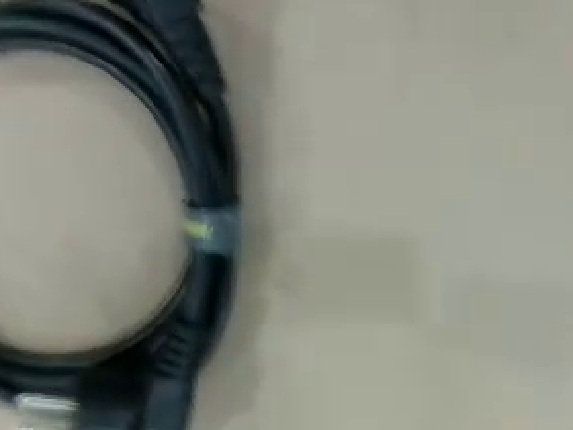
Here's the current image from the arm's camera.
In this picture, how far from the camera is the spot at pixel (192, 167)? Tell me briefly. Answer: The depth is 21.4 cm.
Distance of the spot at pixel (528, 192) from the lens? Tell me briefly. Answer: Estimated at 22.3 cm.
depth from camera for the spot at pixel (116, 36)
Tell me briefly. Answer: Depth: 21.2 cm.
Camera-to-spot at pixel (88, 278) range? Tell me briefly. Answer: Roughly 24.3 cm from the viewpoint.
